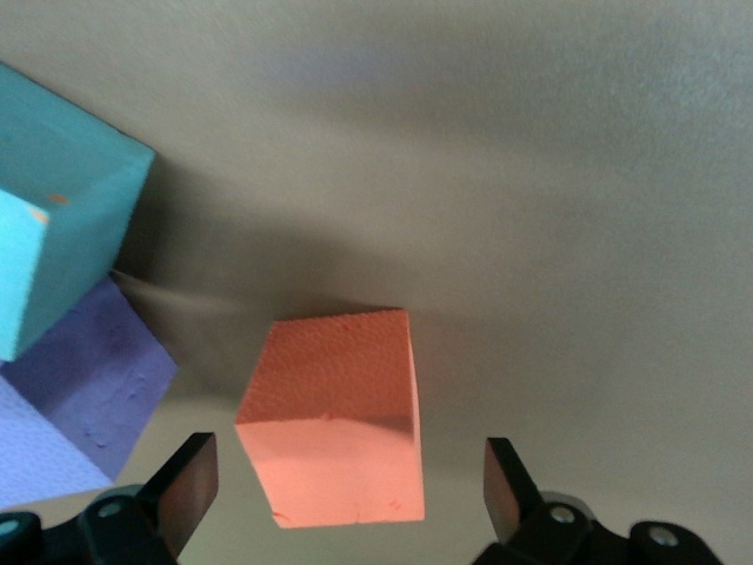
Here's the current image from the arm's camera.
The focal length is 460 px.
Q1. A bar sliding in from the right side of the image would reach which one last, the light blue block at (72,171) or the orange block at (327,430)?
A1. the light blue block

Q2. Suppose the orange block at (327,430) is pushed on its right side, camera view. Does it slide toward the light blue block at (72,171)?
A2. yes

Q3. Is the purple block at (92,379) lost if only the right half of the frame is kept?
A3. yes

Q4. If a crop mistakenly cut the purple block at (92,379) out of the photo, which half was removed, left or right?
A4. left

